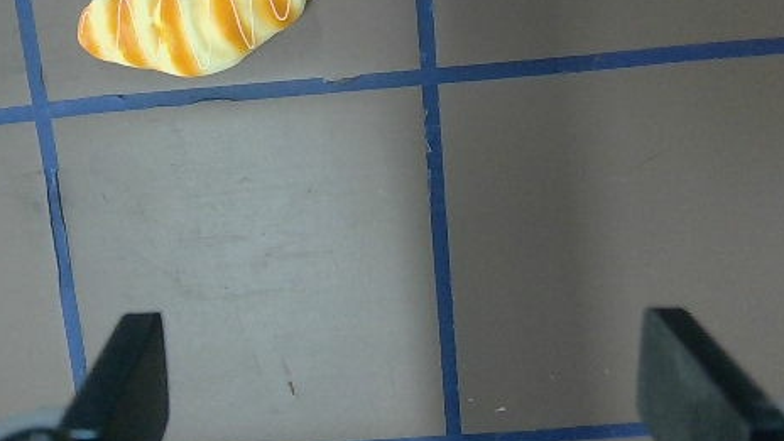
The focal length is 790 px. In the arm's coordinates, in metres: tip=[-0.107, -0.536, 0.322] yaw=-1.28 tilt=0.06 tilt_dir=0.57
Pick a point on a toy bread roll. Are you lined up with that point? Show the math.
Toy bread roll: pixel (191, 21)
Going straight down, the gripper lands at: (387, 120)
Error right in the picture ≈ -0.109 m
Error up in the picture ≈ 0.062 m
Picture right, in the arm's axes = (cos(yaw), sin(yaw)) = (cos(-1.28), sin(-1.28)) = (0.287, -0.958)
Picture up, in the arm's axes = (-sin(yaw), cos(yaw)) = (0.958, 0.287)
Move = error right × picture right + error up × picture up = -0.109 × (0.287, -0.958) + 0.062 × (0.958, 0.287) = (0.028, 0.122) m
New position = tip + move = (-0.107, -0.536) + (0.028, 0.122) = (-0.079, -0.414) m
Distance to move = √(0.028² + 0.122²) = 0.125 m
Lined up (within 0.02 m)? 0.125 ≥ 0.02, so no
